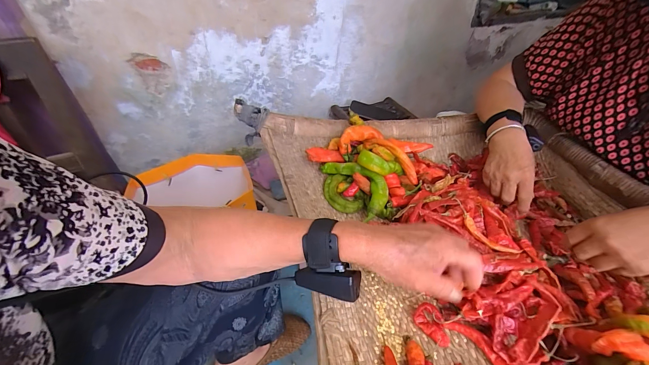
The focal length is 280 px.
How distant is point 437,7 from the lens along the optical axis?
0.889 metres

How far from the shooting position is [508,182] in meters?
0.469

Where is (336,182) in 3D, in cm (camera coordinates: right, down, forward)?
(2.1, 0.0, 49.9)

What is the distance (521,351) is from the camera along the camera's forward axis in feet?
1.003

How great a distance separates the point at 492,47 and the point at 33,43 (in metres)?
1.474

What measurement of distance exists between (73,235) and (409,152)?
49.4 centimetres

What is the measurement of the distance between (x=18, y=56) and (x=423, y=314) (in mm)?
727

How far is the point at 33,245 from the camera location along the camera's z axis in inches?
6.91

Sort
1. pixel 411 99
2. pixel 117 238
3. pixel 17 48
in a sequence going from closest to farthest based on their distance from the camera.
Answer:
pixel 117 238
pixel 17 48
pixel 411 99

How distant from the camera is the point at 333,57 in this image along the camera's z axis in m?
0.841

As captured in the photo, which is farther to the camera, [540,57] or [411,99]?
[411,99]

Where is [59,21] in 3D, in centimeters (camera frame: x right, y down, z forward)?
(-50.8, -30.9, 52.8)

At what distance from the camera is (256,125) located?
52.8cm

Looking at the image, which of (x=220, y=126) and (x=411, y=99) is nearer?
(x=220, y=126)

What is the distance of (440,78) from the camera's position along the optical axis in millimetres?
1184

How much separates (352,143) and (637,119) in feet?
1.553

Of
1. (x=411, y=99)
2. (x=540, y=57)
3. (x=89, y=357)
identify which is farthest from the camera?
(x=411, y=99)

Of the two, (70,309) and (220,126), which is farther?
(220,126)

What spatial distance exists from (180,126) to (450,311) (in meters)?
0.751

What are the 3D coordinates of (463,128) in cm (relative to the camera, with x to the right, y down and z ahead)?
(30.5, -12.0, 60.6)

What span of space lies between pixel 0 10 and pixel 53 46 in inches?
3.04

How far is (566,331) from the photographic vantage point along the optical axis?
0.331 metres

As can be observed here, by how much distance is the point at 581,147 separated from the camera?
52.6 cm
